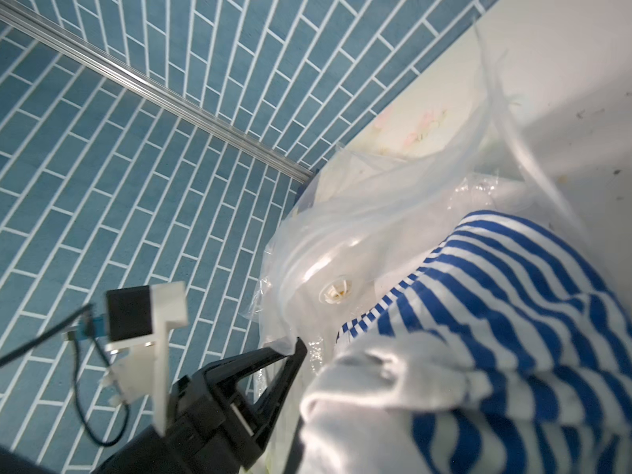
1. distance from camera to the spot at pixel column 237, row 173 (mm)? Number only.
768
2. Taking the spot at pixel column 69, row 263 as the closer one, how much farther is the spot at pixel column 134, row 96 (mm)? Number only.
129
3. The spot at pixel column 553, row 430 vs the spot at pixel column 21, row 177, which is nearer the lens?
spot at pixel column 553, row 430
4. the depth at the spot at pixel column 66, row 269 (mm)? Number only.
550
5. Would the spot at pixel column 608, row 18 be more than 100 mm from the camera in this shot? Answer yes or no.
yes
